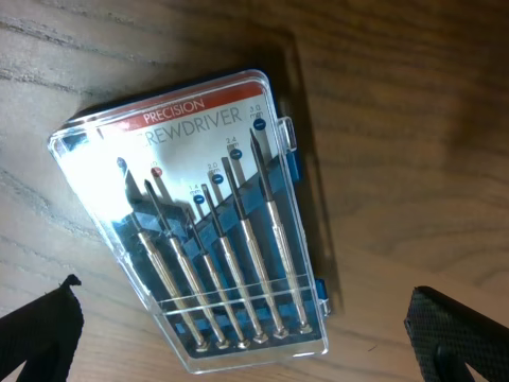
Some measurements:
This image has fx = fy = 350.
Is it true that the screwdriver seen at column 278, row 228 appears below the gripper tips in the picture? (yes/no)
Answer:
No
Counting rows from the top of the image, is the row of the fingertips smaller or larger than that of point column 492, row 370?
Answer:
Smaller
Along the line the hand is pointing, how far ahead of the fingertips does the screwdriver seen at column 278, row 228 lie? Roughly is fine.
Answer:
About 4 cm
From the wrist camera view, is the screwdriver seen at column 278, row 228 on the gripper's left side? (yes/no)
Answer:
No
